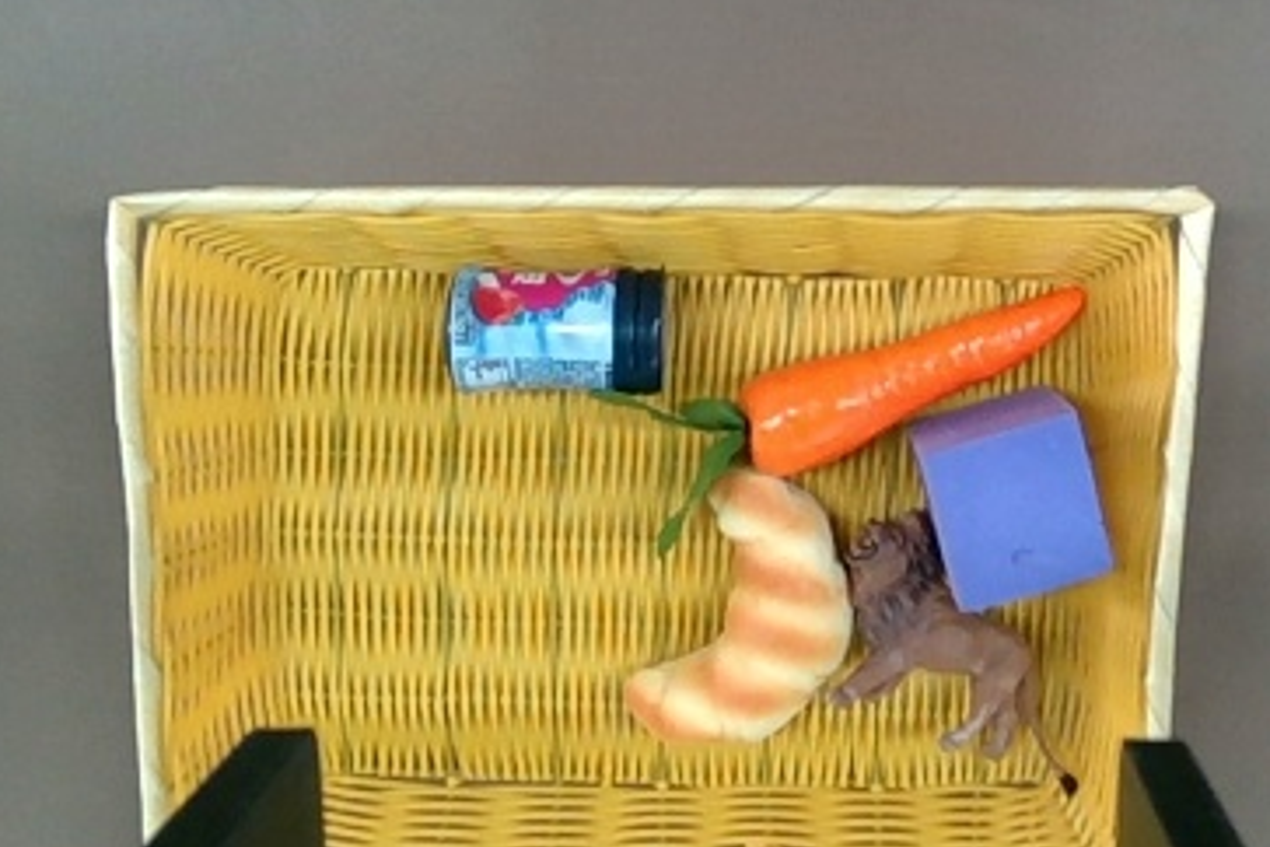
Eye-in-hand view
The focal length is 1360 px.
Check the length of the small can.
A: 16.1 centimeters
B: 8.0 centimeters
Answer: B
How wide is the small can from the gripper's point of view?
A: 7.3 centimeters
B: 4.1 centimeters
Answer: B
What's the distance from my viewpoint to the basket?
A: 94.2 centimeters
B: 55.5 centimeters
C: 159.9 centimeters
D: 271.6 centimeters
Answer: B
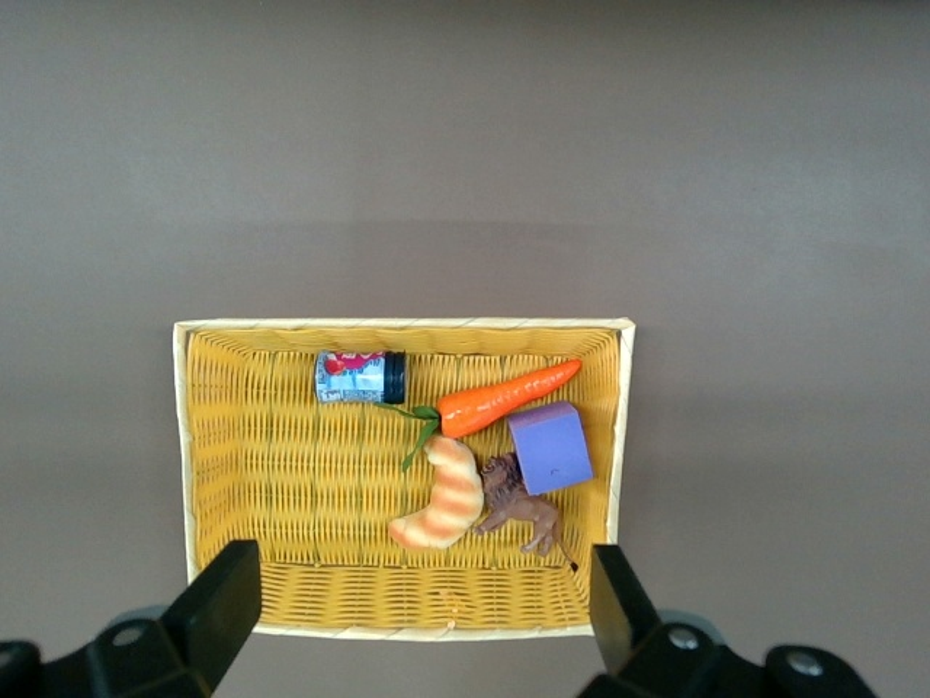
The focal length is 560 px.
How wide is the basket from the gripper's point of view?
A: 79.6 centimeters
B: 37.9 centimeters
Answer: B
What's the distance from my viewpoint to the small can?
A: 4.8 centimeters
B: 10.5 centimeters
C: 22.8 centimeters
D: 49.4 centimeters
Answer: D
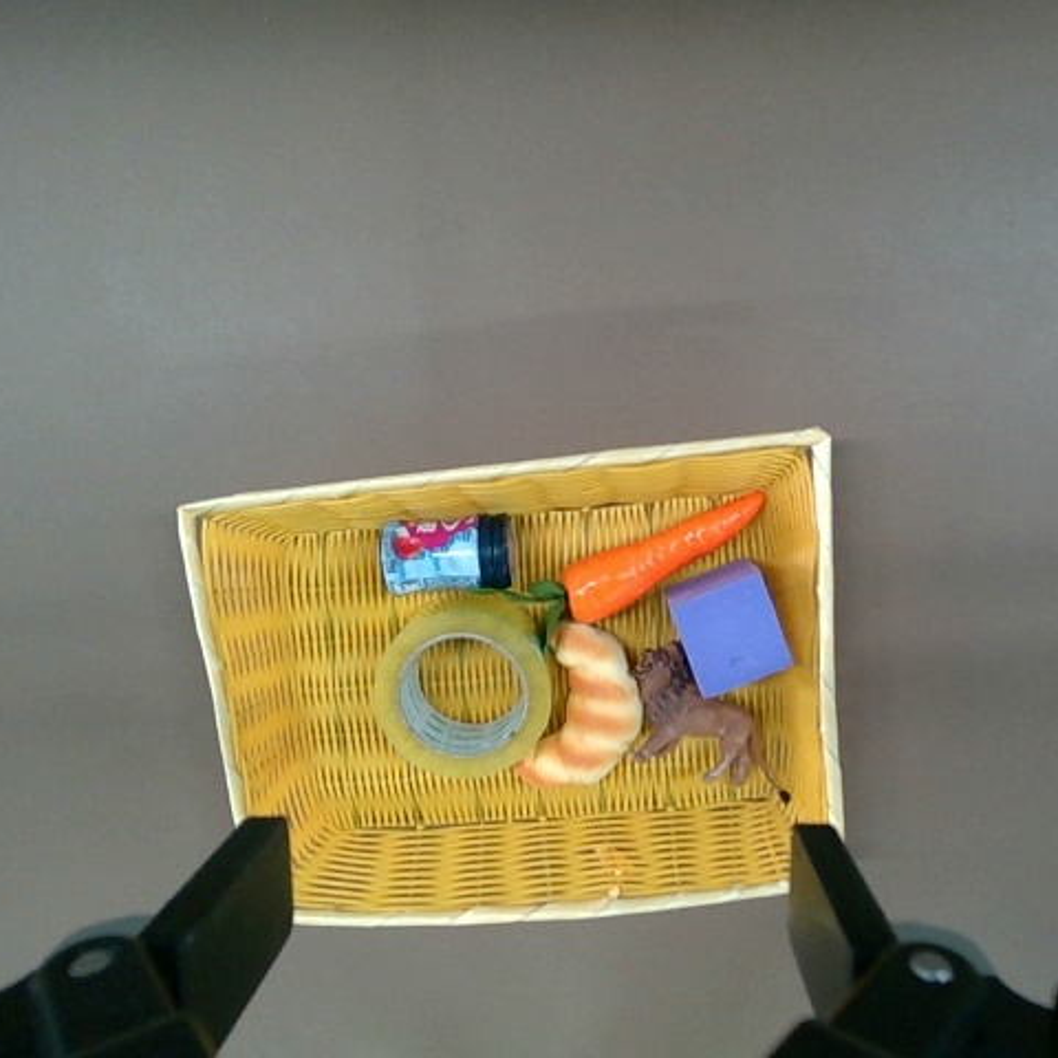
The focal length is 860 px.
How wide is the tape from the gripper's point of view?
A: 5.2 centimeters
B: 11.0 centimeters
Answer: B
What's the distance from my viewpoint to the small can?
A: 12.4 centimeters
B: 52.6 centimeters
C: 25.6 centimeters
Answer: B
